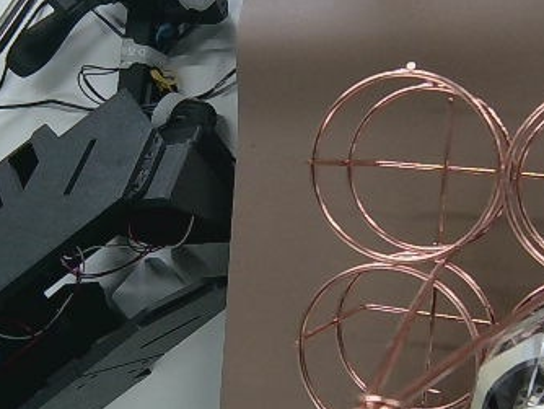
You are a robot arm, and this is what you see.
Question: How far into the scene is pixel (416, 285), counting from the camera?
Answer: About 49.0 cm.

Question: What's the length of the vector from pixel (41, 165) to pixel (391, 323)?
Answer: About 29.4 cm.

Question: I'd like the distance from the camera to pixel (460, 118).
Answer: About 48.4 cm.

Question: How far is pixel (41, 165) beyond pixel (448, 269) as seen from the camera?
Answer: About 10.9 cm.

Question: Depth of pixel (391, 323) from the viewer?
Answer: About 49.4 cm.

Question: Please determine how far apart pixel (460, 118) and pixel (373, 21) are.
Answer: About 8.8 cm.

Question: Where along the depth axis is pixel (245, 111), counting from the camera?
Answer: About 54.1 cm.

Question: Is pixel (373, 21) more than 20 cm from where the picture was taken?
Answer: Yep.

